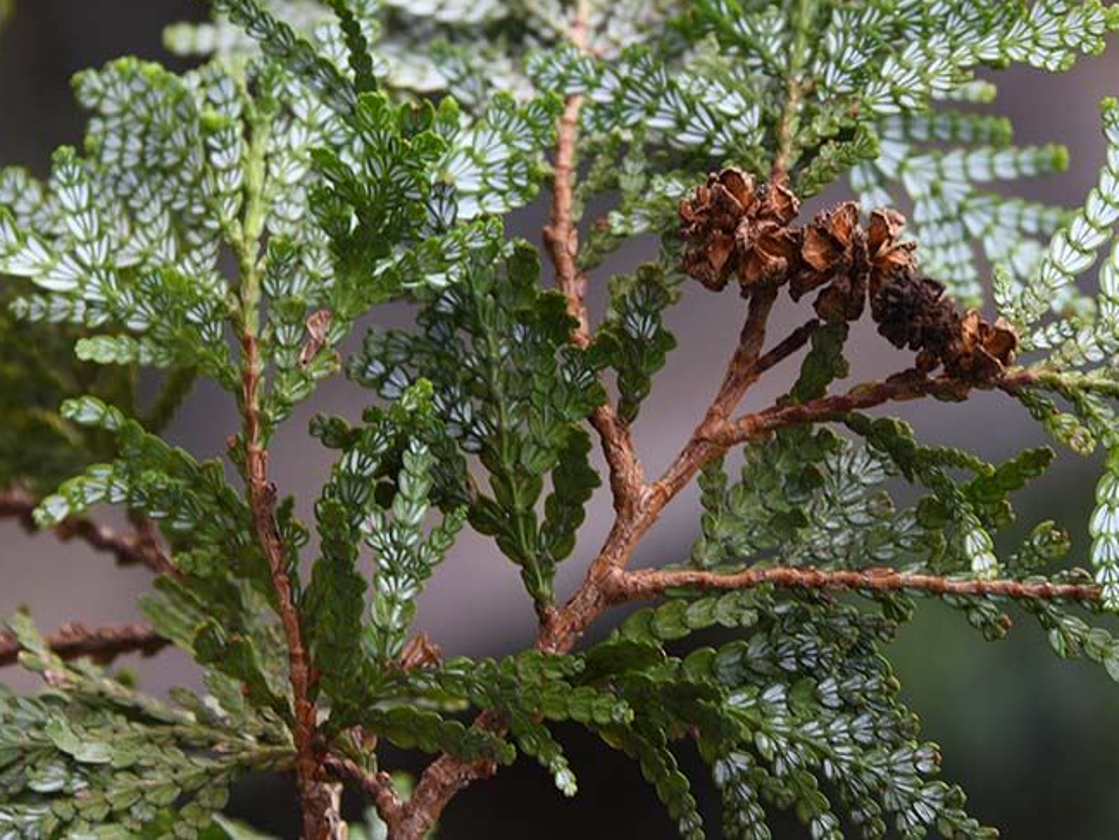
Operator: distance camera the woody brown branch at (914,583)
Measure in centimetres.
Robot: 20 centimeters or so.
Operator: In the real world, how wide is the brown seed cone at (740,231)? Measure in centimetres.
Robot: About 1 centimeter.
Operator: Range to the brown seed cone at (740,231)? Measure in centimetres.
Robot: 20 centimeters.
